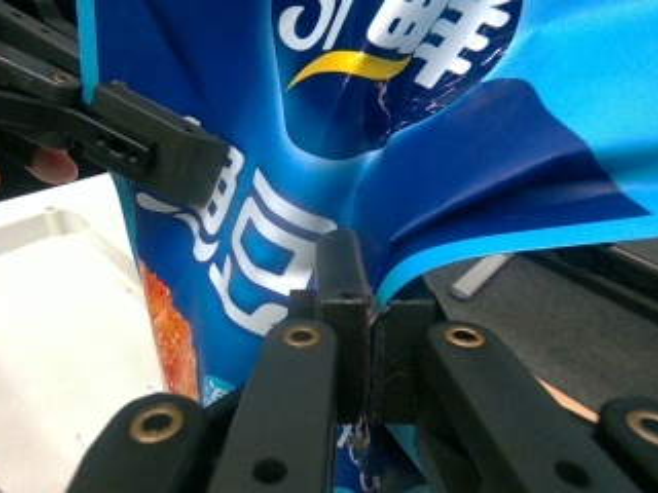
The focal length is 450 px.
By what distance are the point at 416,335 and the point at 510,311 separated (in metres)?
1.601

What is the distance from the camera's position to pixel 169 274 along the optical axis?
0.483 ft

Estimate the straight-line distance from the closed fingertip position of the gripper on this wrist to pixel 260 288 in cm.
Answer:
3.1

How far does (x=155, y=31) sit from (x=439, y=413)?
0.360 ft

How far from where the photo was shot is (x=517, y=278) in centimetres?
171.2

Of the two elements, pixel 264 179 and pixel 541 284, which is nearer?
pixel 264 179

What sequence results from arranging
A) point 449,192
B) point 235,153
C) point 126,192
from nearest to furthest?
point 449,192 → point 235,153 → point 126,192

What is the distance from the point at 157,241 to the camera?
142 millimetres

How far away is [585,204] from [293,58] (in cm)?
6.4

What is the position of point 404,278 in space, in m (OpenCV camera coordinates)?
(0.014, 0.006, 0.085)

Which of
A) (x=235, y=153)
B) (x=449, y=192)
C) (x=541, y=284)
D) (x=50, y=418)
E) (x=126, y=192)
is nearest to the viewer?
(x=449, y=192)

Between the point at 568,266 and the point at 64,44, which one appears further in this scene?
the point at 568,266

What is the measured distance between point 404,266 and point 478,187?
20 millimetres

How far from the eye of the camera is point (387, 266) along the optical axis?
0.298 feet

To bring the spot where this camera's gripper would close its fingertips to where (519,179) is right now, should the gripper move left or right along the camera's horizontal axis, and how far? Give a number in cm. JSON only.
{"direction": "right", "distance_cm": 2.9}

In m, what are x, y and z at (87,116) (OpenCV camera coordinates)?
(-0.068, -0.037, 0.123)

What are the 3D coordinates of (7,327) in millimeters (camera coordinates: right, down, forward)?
(-301, 76, 404)

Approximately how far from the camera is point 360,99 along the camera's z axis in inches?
3.83

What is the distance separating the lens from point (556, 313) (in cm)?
157.7

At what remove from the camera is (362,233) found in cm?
10.6

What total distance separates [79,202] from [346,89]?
543 mm

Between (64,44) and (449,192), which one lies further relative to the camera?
(64,44)

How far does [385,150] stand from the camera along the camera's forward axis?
0.332 feet

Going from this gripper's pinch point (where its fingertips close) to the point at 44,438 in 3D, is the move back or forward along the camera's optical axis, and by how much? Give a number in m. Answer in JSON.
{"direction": "forward", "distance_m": 0.218}

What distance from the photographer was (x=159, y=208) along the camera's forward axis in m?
0.136

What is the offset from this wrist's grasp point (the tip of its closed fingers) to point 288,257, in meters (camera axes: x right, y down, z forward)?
(-0.016, -0.003, 0.011)

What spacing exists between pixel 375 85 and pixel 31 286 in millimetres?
479
